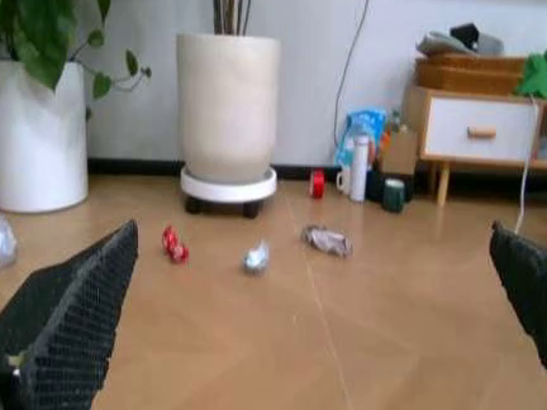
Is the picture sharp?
No, it looks rather soft and slightly blurry.

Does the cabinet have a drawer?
Yes, it does.

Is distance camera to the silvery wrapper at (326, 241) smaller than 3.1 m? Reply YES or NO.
YES

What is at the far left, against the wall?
It is a green leafy plant in a white pot.

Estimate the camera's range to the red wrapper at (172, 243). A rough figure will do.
~1.3 m

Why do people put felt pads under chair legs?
They keep the chair from scratching the floor and make it quieter to move.

